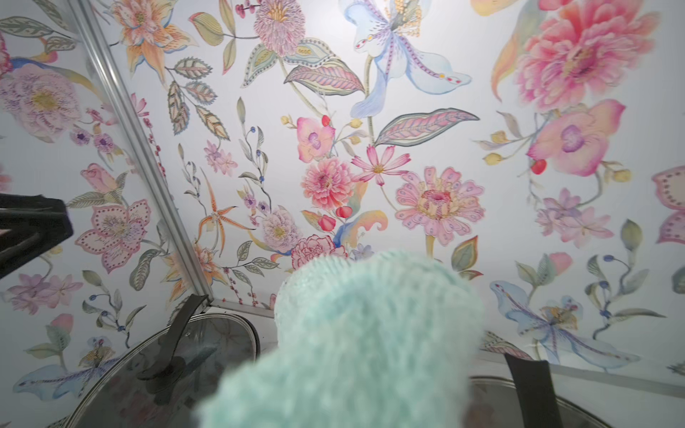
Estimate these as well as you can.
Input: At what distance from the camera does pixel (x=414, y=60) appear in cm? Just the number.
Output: 37
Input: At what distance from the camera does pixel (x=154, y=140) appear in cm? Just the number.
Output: 63
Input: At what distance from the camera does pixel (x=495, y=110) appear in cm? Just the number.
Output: 36
